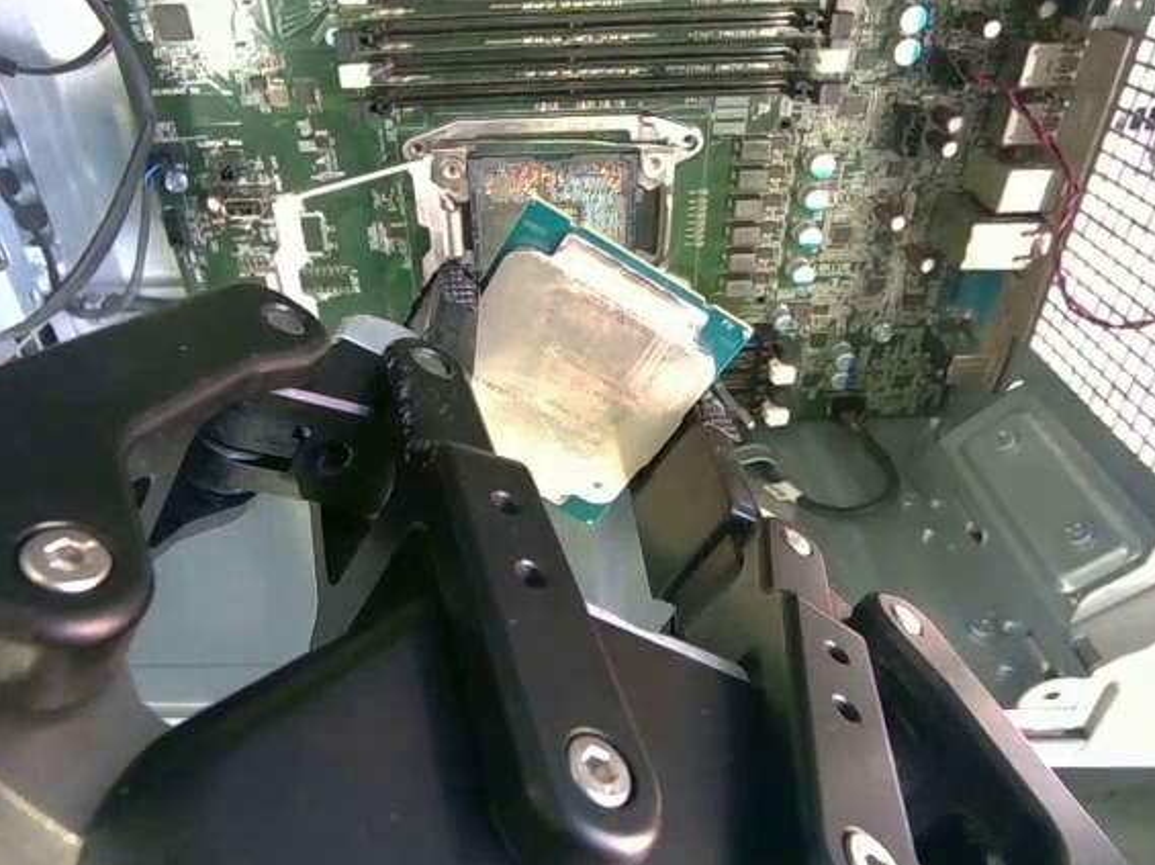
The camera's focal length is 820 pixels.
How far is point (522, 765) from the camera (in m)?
0.060
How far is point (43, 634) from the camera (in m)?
0.056
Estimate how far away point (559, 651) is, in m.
0.071
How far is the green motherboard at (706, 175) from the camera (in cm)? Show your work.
Physical size ≈ 29.3 cm
Opposite edges: (162, 175), (1041, 175)
Apparent size = 1041 − 162 = 879 px
Depth = focal length × physical size ÷ apparent size = 820 × 29.3 ÷ 879 = 27.3 cm
